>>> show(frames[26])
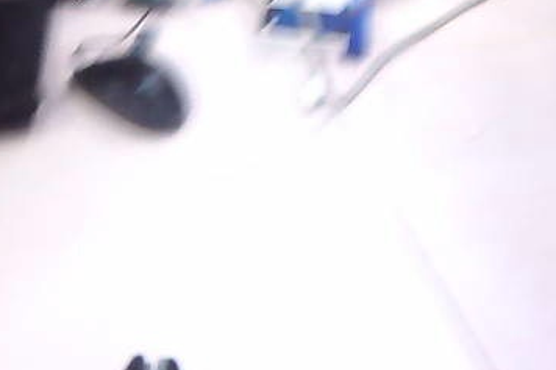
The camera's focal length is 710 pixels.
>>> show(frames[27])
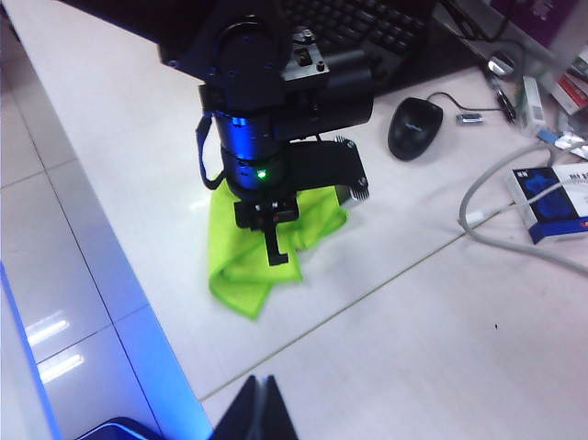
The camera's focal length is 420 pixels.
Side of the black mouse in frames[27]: right.
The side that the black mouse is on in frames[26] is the left.
